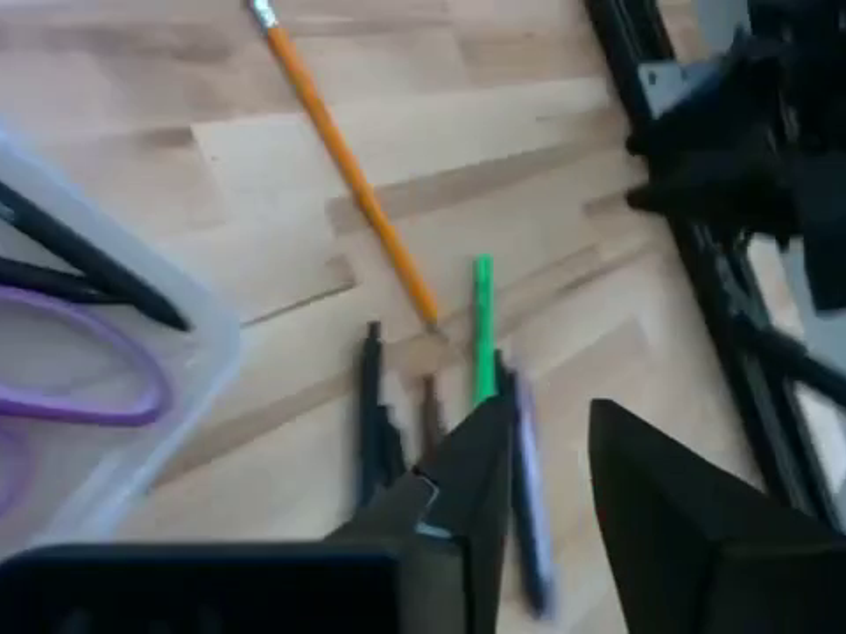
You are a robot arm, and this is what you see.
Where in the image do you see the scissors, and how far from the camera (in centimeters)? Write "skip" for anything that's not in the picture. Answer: x=36, y=361, 17.6 centimeters
